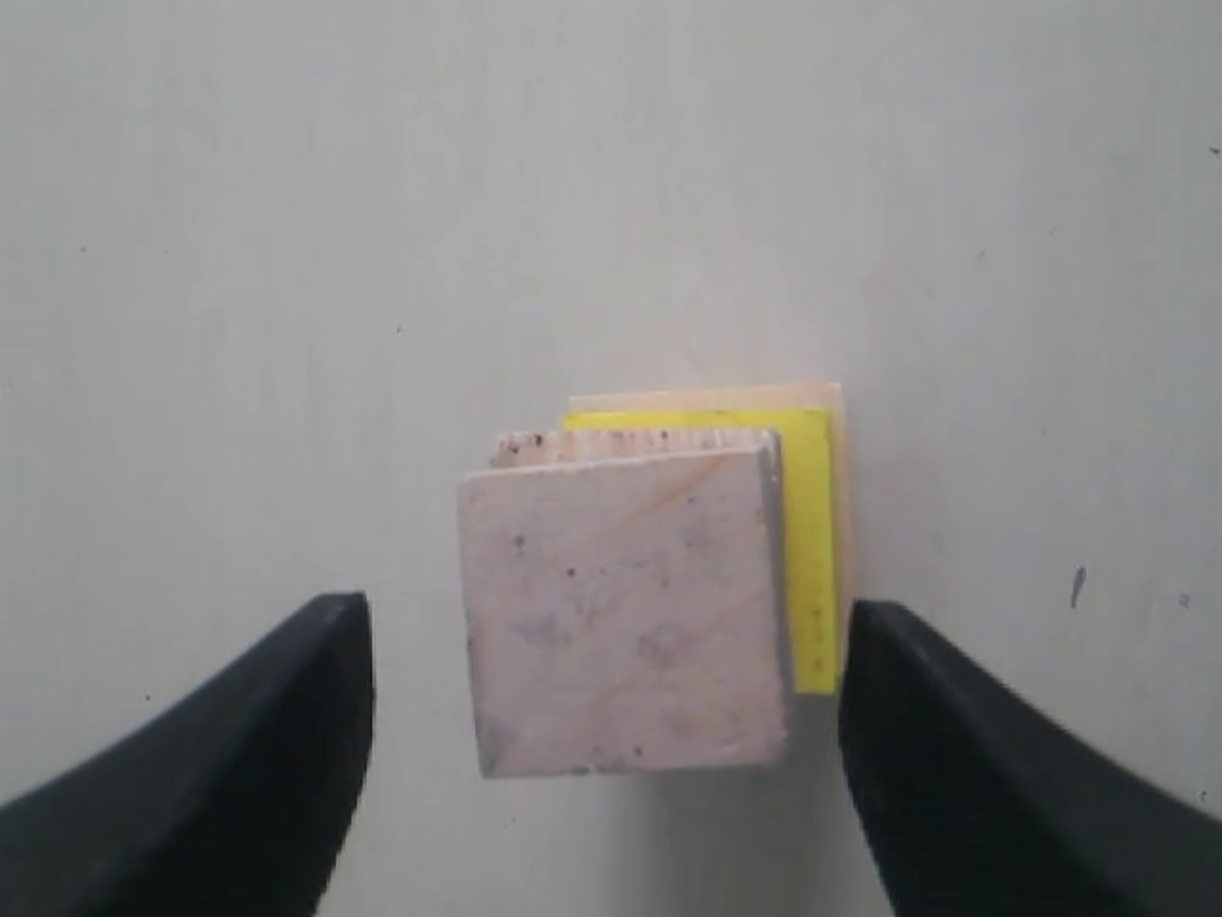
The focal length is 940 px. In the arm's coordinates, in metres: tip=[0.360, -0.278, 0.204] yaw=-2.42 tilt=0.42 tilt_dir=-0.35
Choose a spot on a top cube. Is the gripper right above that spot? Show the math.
Top cube: at (629, 612)
Where the gripper would land: (620, 666)
Error right in the picture ≈ 0.001 m
Error up in the picture ≈ 0.007 m
Picture right, in the arm's axes = (cos(yaw), sin(yaw)) = (cos(-2.42), sin(-2.42)) = (-0.751, -0.661)
Picture up, in the arm's axes = (-sin(yaw), cos(yaw)) = (0.661, -0.751)
Move = error right × picture right + error up × picture up = 0.001 × (-0.751, -0.661) + 0.007 × (0.661, -0.751) = (0.004, -0.006) m
New position = tip + move = (0.360, -0.278) + (0.004, -0.006) = (0.364, -0.284) m
Length of the move = √(0.004² + (-0.006)²) = 0.007 m
Lined up (within 0.02 m)? 0.007 < 0.02, so yes
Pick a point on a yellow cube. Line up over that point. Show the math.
Yellow cube: at (816, 554)
Where the gripper would land: (620, 666)
Error right in the picture ≈ 0.025 m
Error up in the picture ≈ 0.004 m
Picture right, in the arm's axes = (cos(yaw), sin(yaw)) = (cos(-2.42), sin(-2.42)) = (-0.751, -0.661)
Picture up, in the arm's axes = (-sin(yaw), cos(yaw)) = (0.661, -0.751)
Move = error right × picture right + error up × picture up = 0.025 × (-0.751, -0.661) + 0.004 × (0.661, -0.751) = (-0.016, -0.020) m
New position = tip + move = (0.360, -0.278) + (-0.016, -0.020) = (0.344, -0.298) m
Length of the move = √((-0.016)² + (-0.020)²) = 0.026 m
Lined up to begin with (within 0.02 m)? 0.026 ≥ 0.02, so no
